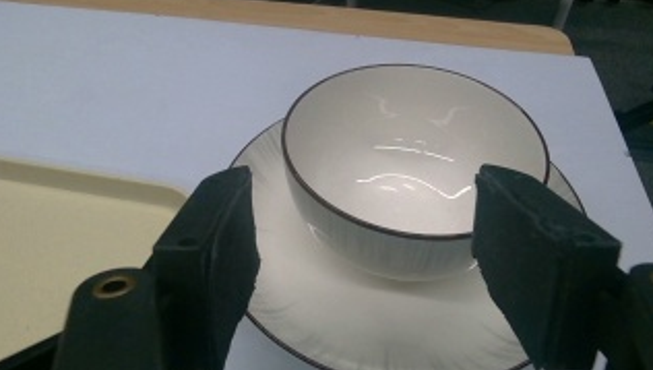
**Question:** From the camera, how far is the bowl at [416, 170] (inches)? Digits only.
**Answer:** 10.1

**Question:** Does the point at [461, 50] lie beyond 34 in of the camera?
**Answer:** no

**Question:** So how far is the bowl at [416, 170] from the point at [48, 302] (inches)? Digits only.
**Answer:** 7.9

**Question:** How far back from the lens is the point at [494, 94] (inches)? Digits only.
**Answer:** 8.6

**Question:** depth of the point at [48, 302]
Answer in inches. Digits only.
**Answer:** 8.5

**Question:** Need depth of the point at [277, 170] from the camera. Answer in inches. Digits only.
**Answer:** 10.3

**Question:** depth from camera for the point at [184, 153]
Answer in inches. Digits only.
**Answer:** 11.6

